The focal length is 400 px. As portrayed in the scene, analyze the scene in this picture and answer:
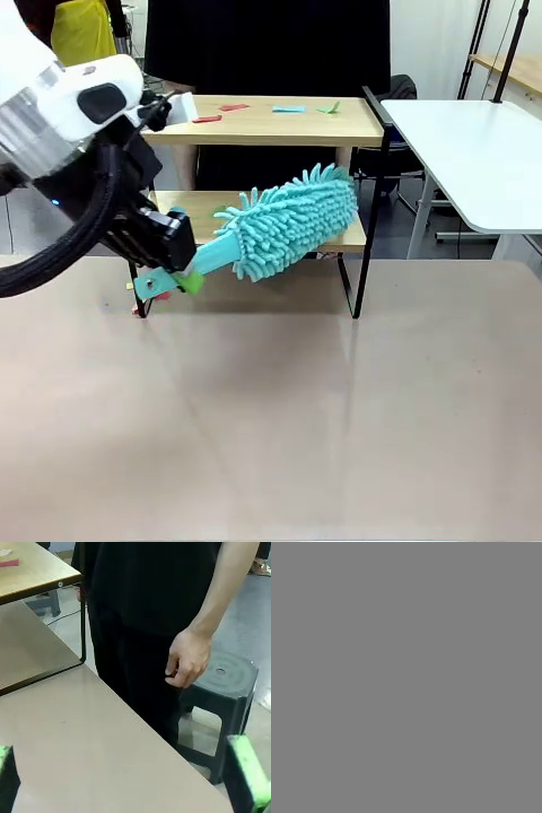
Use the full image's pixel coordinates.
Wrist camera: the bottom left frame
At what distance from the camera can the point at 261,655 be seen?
2.17 metres

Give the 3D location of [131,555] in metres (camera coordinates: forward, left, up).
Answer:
(0.682, 0.005, 0.218)

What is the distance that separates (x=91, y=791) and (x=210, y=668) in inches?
39.49

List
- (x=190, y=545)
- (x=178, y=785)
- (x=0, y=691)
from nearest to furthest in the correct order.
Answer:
(x=178, y=785) → (x=0, y=691) → (x=190, y=545)

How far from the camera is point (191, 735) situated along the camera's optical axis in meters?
1.51

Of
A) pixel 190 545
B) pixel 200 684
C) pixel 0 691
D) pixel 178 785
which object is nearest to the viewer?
pixel 178 785

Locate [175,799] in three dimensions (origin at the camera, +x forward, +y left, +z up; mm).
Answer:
(460, -49, -147)

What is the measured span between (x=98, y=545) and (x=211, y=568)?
0.790ft

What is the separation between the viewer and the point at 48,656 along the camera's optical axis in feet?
2.15

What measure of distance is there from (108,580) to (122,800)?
0.46m

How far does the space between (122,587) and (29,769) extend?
16.02 inches

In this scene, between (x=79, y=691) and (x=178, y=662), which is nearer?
(x=79, y=691)

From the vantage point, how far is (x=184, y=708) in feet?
4.74

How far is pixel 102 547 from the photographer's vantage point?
0.73 m

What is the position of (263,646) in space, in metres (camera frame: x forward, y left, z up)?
(2.250, -0.763, 0.173)

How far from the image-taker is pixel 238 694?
1.29 metres

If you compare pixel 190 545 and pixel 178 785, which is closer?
pixel 178 785

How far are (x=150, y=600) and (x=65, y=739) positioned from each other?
12.60 inches

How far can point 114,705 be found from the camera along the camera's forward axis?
22.71 inches

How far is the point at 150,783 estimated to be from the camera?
47.6 centimetres

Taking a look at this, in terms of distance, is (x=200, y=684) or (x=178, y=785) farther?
(x=200, y=684)

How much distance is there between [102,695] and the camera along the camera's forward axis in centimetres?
59.0

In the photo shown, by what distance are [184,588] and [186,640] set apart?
10.6 centimetres
